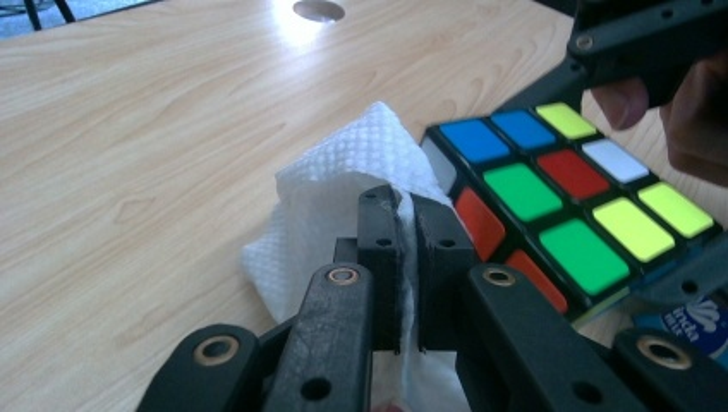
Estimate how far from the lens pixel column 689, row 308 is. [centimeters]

15.2 centimeters, roughly.

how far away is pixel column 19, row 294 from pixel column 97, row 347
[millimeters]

Close to 43 millimeters.

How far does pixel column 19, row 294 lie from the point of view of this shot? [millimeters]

154 millimeters.

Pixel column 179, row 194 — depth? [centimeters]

Around 19.6 centimeters.

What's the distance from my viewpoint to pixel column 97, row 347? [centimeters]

14.5 centimeters.

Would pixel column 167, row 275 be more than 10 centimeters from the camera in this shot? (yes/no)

Yes.

